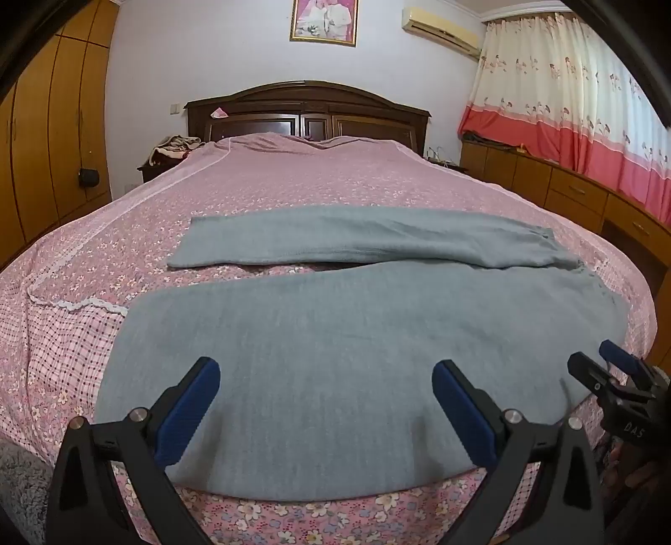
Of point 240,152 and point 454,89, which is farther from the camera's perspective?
point 454,89

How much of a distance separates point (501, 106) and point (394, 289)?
10.183 ft

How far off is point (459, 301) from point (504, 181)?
99.22 inches

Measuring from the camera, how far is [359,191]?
573 millimetres

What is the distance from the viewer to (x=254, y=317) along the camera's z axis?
197mm

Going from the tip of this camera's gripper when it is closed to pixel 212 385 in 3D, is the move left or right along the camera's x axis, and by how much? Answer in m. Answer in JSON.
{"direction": "left", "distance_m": 0.051}

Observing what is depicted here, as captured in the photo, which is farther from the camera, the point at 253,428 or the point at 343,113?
the point at 343,113

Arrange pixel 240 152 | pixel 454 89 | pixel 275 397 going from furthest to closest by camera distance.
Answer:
pixel 454 89 > pixel 240 152 > pixel 275 397

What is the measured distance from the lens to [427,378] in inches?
5.91

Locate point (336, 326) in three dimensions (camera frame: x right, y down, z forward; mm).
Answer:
(9, 30, 189)

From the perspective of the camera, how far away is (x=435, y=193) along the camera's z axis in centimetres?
65.5

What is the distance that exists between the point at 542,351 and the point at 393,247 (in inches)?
7.32

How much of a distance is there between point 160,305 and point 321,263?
0.540ft

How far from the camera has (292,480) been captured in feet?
0.320

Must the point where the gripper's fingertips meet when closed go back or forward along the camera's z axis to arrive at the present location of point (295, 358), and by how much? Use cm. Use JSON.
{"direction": "forward", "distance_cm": 3.5}

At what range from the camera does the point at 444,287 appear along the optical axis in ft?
0.756

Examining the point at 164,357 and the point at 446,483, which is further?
the point at 164,357

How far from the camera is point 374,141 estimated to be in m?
2.109

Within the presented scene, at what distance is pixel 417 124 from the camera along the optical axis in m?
2.260

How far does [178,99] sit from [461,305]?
2939mm

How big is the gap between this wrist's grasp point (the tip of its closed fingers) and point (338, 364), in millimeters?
35

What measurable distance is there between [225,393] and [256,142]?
2034 millimetres

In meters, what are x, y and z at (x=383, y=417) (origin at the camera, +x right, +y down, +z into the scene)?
(0.033, 0.074, 0.129)

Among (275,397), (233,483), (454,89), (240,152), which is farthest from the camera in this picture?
(454,89)

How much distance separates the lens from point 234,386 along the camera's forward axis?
0.143 meters

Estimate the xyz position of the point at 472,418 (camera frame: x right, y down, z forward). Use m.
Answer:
(0.052, 0.047, 0.072)

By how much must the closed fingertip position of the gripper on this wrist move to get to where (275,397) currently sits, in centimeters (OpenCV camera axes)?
(-2.8, 3.0, 0.8)
